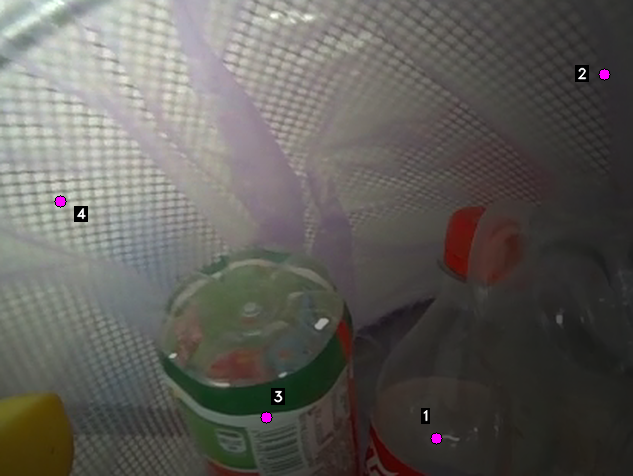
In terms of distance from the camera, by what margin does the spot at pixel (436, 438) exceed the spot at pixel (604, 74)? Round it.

9 cm

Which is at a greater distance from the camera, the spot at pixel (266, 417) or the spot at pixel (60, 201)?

the spot at pixel (266, 417)

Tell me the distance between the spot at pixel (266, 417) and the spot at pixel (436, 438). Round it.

6 cm

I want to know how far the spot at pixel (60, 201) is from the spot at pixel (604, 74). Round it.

13 cm

